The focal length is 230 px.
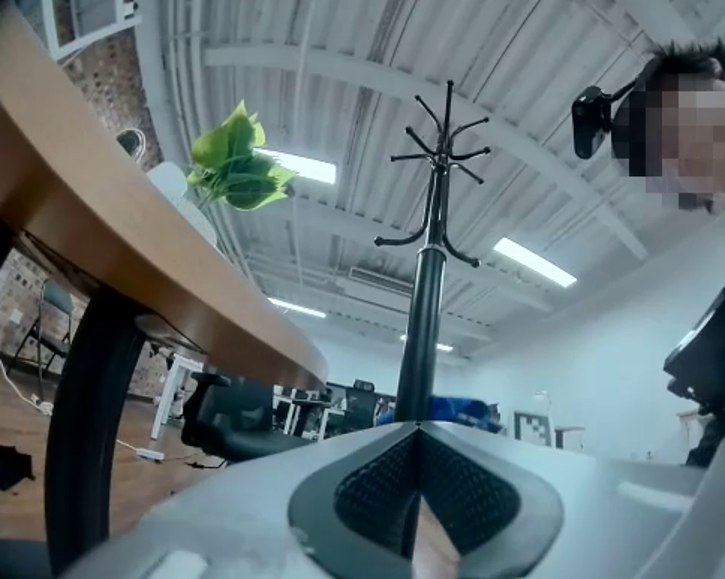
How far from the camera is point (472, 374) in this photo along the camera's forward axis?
14.904ft

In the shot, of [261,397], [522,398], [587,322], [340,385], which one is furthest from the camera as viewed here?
[340,385]

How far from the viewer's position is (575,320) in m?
2.37

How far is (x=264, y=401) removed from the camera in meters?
1.19

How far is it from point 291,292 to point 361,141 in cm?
369.3

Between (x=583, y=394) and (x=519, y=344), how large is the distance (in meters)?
1.59

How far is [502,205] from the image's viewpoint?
7.157 feet

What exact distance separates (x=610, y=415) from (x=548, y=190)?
284.2 cm

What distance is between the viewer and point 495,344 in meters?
4.11

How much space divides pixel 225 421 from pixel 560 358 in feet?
12.95

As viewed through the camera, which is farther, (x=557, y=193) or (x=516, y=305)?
(x=516, y=305)

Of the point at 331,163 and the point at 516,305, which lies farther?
the point at 516,305

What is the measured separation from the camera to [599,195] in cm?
145.6

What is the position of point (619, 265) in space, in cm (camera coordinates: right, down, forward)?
(336.6, -43.5, 181.4)

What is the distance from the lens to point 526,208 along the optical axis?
82.03 inches

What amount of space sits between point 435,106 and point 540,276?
2.81m

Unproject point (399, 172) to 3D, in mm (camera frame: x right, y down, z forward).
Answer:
(354, -1276, 2308)

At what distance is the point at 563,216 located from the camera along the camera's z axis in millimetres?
1931

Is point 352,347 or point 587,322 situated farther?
point 352,347

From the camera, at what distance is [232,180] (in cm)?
31.2

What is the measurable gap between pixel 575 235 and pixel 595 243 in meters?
0.35

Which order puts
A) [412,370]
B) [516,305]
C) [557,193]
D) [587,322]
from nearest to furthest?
[412,370], [557,193], [587,322], [516,305]

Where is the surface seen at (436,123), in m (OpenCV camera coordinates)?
(0.239, -0.620, 0.705)
